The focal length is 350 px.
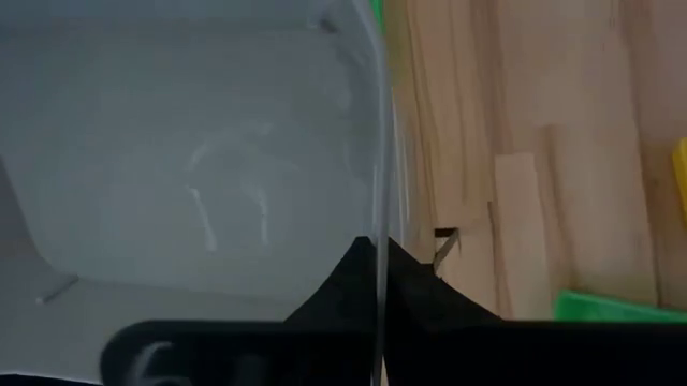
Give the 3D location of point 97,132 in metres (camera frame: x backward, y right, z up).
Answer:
(-0.185, -0.134, 0.034)

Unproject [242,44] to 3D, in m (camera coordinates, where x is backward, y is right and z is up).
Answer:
(-0.166, -0.050, 0.073)

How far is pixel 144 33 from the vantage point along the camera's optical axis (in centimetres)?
17.1

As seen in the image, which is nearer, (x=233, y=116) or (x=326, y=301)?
(x=326, y=301)

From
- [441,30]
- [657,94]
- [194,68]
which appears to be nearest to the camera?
[194,68]

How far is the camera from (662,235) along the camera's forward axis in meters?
0.343

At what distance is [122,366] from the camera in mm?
36

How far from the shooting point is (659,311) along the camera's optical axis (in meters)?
0.342

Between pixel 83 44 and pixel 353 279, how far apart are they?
195 mm

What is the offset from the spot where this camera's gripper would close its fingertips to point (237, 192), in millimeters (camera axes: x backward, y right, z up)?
(-72, -67, 21)

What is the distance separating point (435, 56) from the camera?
41.5 centimetres

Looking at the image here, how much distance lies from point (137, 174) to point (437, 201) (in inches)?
12.90

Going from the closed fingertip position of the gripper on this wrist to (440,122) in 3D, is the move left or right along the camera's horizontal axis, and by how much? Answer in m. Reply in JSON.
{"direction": "right", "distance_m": 0.104}

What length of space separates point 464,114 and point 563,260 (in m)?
0.196

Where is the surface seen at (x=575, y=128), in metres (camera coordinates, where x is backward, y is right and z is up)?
(-0.365, 0.244, 0.072)

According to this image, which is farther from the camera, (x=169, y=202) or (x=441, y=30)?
(x=441, y=30)

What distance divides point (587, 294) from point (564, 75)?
0.773 ft

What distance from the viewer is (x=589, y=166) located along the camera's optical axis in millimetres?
362

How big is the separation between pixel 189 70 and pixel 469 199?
0.334m

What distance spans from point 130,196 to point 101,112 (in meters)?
0.047

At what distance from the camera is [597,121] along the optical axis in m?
0.357

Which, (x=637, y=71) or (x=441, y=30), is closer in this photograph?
(x=637, y=71)

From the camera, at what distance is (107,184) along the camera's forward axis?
0.190 m

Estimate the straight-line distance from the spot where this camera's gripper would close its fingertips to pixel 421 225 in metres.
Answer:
0.336

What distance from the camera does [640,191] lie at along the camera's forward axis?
348mm

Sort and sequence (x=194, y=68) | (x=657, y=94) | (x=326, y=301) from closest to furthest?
1. (x=326, y=301)
2. (x=194, y=68)
3. (x=657, y=94)

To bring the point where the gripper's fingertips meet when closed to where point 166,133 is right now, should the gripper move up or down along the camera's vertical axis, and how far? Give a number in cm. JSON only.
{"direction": "up", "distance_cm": 5.2}
